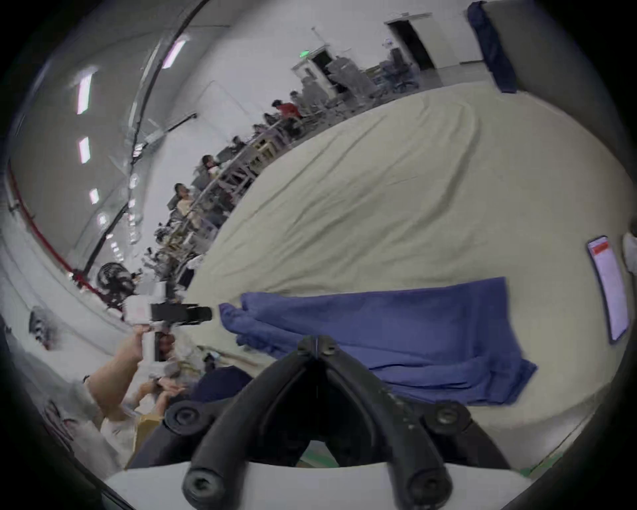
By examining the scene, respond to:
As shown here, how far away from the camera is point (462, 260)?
8.83 inches

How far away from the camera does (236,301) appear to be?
1.708 ft

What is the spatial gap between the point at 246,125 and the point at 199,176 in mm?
6577

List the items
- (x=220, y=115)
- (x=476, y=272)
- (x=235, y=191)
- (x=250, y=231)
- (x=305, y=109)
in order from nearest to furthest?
(x=476, y=272), (x=250, y=231), (x=235, y=191), (x=305, y=109), (x=220, y=115)

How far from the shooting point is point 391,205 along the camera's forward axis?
1.240 feet

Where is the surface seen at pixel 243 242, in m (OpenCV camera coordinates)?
(-0.317, -0.054, 0.752)

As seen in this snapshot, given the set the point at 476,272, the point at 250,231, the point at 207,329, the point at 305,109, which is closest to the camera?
the point at 476,272

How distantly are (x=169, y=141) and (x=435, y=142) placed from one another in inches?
430.22

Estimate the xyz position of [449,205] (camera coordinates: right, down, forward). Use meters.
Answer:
(0.240, -0.092, 0.286)

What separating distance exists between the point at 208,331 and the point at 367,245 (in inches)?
22.03

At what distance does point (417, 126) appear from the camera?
515mm

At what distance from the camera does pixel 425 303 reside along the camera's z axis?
0.23m

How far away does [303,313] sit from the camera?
31.4cm

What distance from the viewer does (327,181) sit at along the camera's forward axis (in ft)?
2.04

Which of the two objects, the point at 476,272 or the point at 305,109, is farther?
the point at 305,109

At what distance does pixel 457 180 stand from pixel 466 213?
9.9cm

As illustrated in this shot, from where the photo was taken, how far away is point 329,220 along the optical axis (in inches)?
18.83

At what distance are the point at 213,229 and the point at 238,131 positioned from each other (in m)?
6.92

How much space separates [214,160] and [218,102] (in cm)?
638.9

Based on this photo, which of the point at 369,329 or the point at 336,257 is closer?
the point at 369,329

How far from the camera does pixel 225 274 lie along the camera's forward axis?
68.5 cm

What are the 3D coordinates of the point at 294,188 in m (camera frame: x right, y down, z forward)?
(-0.104, -0.281, 0.760)
